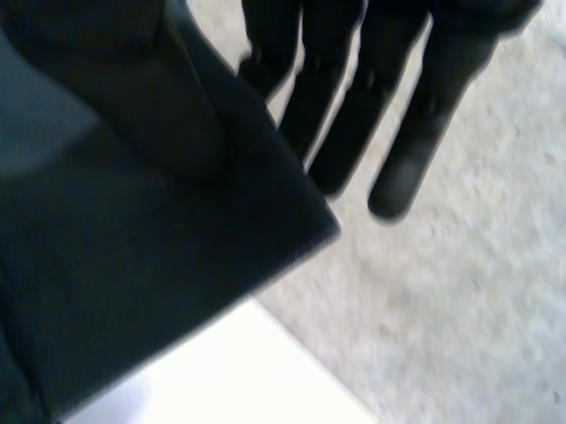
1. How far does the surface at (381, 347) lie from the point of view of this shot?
527 millimetres.
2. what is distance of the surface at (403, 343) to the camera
522 millimetres.
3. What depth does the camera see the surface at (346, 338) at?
533 millimetres.
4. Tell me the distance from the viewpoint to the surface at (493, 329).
500 millimetres.
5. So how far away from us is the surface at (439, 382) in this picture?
516 millimetres.
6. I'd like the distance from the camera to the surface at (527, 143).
481 millimetres.
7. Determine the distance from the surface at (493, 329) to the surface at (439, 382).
114 millimetres.
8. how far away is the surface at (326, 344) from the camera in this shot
535 millimetres.
